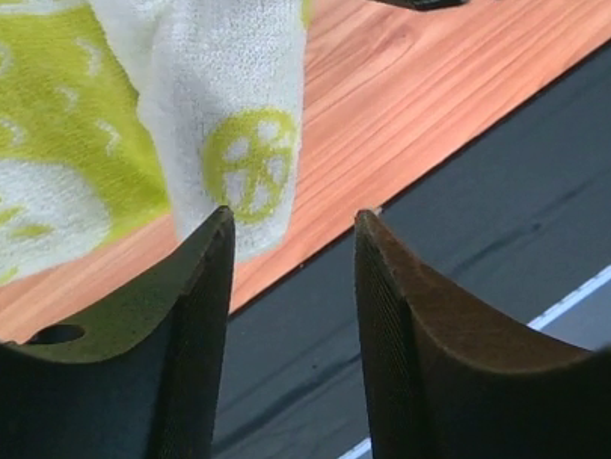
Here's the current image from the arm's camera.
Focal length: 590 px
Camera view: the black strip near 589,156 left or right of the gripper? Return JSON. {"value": "right"}
